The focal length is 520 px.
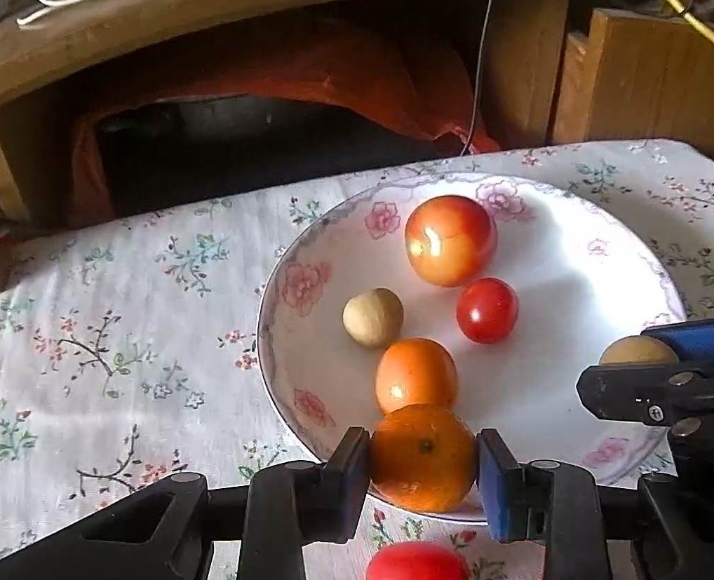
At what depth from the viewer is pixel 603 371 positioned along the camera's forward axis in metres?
0.14

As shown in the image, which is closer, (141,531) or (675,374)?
(141,531)

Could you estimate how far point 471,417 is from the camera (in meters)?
0.20

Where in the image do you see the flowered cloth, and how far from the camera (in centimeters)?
[43, 339], 25.6 centimeters

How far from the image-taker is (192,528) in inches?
3.15

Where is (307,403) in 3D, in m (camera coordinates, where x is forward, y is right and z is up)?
(0.193, -0.019, -0.042)

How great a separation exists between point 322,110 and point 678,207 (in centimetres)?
26.3

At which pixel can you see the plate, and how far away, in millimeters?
[576, 268], 239 millimeters

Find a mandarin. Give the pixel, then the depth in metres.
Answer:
[421, 458], 0.130 metres

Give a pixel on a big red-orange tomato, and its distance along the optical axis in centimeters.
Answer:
(450,240), 22.2 centimeters

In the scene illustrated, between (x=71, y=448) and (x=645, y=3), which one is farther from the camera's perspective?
(x=645, y=3)

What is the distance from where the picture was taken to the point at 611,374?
141mm

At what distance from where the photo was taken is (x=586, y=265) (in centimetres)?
23.6

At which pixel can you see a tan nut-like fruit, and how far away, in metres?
(372, 318), 0.213 metres

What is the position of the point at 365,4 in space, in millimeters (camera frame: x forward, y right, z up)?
(420, 1, 255)

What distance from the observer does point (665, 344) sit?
0.490 ft

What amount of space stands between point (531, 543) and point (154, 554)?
0.481 ft

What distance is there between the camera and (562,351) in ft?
0.71

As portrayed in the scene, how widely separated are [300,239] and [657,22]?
0.875 feet

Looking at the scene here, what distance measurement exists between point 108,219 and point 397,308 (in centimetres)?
24.6

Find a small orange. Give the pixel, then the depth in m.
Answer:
(416, 375), 0.183 m

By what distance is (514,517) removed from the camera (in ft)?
0.32

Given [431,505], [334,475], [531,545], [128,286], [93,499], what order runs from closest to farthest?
[334,475]
[431,505]
[531,545]
[93,499]
[128,286]
